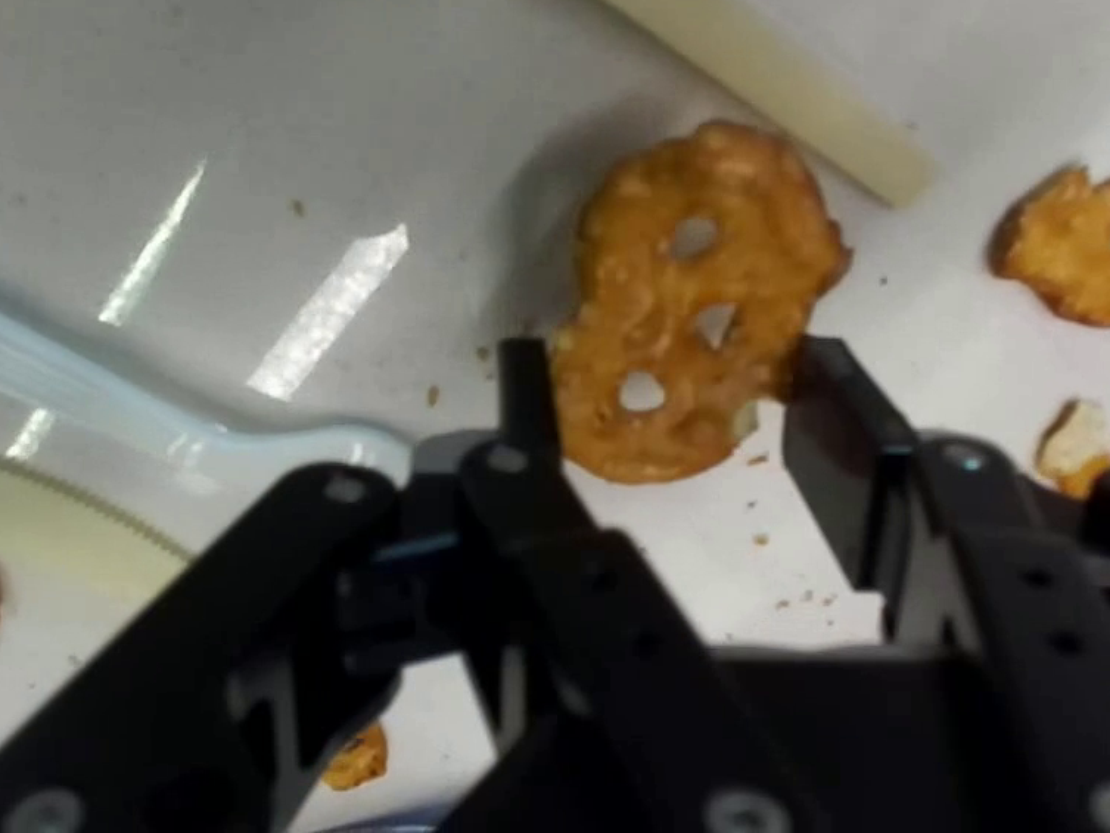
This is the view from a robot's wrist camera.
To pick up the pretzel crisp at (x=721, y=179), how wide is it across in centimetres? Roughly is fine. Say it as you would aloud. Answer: four centimetres
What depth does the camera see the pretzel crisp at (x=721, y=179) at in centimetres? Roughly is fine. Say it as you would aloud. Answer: fifteen centimetres
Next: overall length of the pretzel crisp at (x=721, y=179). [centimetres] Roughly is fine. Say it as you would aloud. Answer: six centimetres
